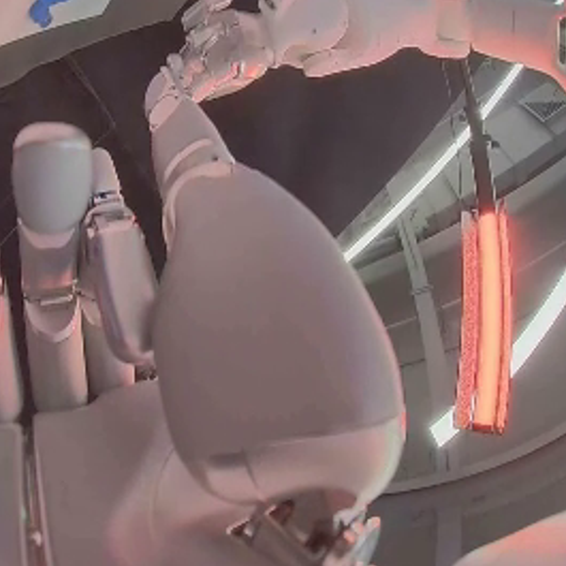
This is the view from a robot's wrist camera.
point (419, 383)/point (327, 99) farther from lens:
point (419, 383)
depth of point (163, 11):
20.4 inches
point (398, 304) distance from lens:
121.0 inches
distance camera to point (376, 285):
134.5 inches
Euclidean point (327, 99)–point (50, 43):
41.2 inches
